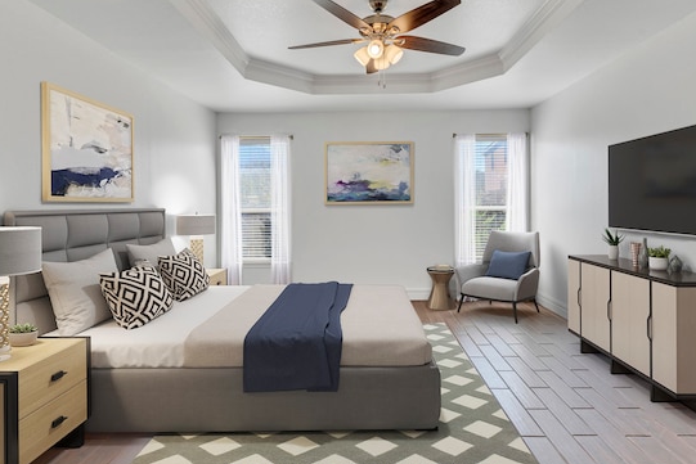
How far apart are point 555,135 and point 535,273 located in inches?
65.4

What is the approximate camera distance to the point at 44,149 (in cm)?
313

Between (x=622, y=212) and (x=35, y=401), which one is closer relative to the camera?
(x=35, y=401)

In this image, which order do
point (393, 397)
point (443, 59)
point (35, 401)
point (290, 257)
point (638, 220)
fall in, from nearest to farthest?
point (35, 401), point (393, 397), point (638, 220), point (443, 59), point (290, 257)

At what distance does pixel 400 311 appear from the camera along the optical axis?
333 centimetres

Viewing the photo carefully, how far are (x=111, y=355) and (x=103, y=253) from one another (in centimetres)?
93

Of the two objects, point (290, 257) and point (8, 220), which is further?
point (290, 257)

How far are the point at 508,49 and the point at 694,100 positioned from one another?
5.41ft

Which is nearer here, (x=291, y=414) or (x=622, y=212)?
(x=291, y=414)

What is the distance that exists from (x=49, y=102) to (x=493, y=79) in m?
3.89

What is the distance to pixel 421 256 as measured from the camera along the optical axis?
6.44 metres

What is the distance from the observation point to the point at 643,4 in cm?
302

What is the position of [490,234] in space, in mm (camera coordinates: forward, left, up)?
(6079, -1835, -30)

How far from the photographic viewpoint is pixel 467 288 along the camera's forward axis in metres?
5.56

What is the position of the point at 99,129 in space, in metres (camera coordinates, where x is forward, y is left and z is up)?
(3.72, 1.92, 0.80)

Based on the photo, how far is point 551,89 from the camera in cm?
526

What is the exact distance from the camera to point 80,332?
9.62 feet

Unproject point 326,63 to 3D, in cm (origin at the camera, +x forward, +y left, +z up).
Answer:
(495, 23, 176)

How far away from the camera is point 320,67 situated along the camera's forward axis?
5094 millimetres

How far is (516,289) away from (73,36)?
15.3 feet

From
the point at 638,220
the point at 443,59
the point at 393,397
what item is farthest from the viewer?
the point at 443,59

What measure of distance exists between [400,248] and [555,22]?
11.8 ft

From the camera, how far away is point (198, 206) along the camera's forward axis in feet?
19.2
